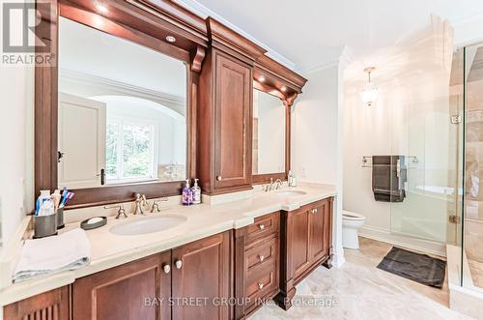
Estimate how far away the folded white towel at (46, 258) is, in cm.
72.2
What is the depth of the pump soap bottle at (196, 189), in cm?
166.7
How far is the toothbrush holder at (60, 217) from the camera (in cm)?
104.5
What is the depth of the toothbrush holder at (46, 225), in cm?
88.2
